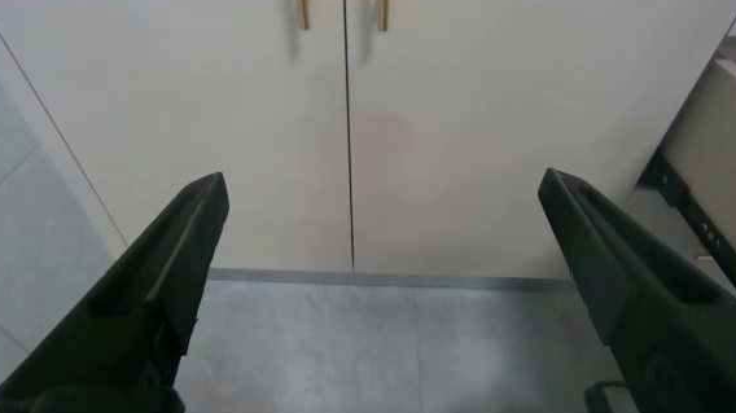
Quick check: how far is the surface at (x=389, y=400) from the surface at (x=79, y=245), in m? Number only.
0.610
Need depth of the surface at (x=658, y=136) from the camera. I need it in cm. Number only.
57.9
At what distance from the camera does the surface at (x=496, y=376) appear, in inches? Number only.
31.7
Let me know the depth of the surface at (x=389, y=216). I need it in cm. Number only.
71.3
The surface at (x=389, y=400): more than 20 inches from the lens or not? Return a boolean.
true
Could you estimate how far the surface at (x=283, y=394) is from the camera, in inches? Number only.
30.8
